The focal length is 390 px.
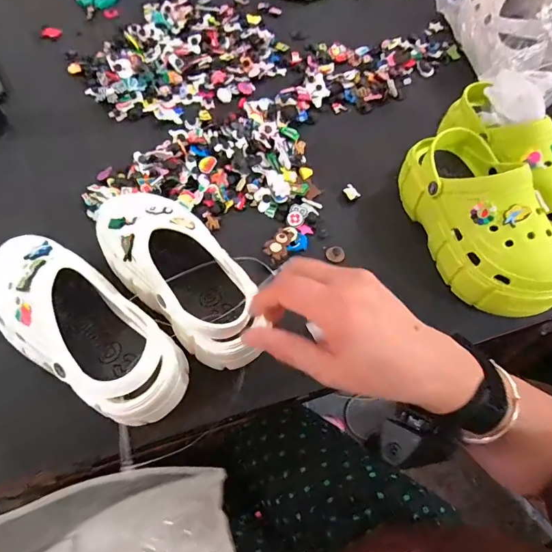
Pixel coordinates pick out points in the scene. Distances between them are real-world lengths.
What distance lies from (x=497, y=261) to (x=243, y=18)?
658 mm

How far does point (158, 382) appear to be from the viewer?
1.190 feet

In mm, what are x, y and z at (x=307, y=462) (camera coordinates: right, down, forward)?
(45, 268, 526)

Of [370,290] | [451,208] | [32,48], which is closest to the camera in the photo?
[370,290]

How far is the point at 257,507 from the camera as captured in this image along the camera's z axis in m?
0.519

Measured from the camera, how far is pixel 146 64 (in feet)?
2.320

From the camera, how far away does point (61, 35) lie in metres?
0.782

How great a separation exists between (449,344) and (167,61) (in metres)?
0.672

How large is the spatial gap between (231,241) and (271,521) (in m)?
0.387

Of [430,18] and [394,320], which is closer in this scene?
[394,320]

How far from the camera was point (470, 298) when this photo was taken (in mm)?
459

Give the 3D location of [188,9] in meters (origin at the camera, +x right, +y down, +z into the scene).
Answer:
(-0.162, -0.495, 0.815)

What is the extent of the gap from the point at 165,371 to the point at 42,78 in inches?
23.91

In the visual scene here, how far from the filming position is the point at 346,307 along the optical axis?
23.0 cm

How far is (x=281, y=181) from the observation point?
566mm

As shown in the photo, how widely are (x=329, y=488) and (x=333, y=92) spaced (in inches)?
24.47

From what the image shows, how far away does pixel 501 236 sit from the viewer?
1.406 ft

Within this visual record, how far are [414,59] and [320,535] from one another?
0.786m

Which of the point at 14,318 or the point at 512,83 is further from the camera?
the point at 512,83

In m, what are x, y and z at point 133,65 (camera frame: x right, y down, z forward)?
(-0.232, -0.338, 0.702)

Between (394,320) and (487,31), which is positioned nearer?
(394,320)

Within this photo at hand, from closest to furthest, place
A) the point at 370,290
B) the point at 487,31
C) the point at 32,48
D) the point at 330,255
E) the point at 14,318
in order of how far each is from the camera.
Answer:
the point at 370,290 → the point at 14,318 → the point at 330,255 → the point at 487,31 → the point at 32,48

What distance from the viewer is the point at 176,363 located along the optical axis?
0.376 metres
